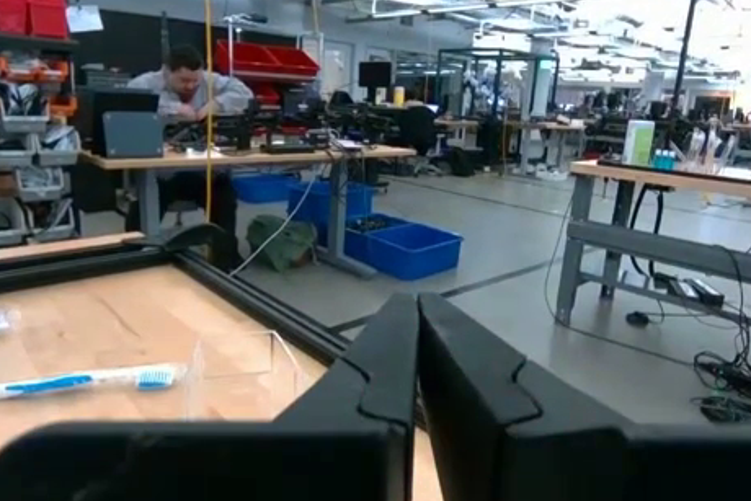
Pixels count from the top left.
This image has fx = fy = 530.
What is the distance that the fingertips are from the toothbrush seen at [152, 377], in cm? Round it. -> 39
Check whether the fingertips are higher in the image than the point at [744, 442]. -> yes
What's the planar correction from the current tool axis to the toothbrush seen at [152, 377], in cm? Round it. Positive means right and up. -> (-19, -22)
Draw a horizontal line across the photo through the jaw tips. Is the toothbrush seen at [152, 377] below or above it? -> below
